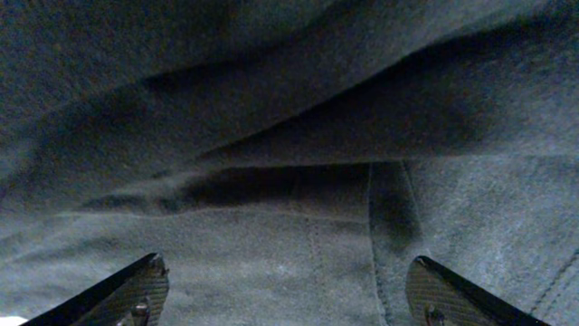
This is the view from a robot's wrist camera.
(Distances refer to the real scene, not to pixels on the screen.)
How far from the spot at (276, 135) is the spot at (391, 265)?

I get 66 mm.

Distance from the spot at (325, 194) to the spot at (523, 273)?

The distance is about 71 mm.

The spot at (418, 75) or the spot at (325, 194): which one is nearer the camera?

The spot at (418, 75) is nearer the lens.

